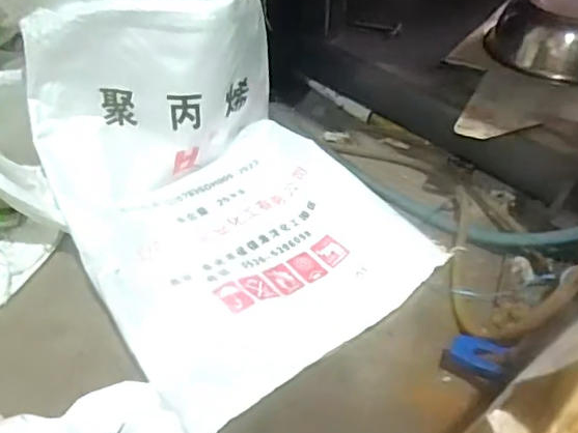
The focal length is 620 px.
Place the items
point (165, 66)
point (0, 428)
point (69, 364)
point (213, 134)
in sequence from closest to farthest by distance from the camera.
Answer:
1. point (0, 428)
2. point (69, 364)
3. point (165, 66)
4. point (213, 134)

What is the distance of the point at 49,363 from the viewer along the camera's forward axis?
984mm

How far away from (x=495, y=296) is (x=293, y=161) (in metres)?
0.468

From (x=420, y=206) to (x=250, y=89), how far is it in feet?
1.314

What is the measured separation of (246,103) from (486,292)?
0.573 metres

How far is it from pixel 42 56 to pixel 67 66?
4.6 cm

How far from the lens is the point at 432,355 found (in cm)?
97.7

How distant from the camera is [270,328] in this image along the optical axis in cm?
97.8

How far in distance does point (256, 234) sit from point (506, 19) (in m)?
0.664

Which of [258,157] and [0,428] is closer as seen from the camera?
[0,428]

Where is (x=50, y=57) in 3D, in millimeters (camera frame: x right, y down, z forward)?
(-410, -274, 1049)

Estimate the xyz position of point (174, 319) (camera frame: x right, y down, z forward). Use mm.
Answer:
(-179, 161, 959)

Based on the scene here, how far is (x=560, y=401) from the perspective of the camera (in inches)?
24.24

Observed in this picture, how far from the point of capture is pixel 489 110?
1118 mm

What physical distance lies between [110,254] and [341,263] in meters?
0.401

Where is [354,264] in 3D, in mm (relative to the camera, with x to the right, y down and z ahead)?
(114, 85, 1100)

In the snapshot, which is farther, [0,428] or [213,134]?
[213,134]

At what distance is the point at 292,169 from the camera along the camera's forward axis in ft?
4.133

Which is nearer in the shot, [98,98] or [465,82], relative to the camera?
[98,98]

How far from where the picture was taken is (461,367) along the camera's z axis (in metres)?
0.955

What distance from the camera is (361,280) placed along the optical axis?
3.521ft

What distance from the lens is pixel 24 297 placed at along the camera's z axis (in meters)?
1.048

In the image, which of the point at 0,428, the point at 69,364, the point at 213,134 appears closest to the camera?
the point at 0,428
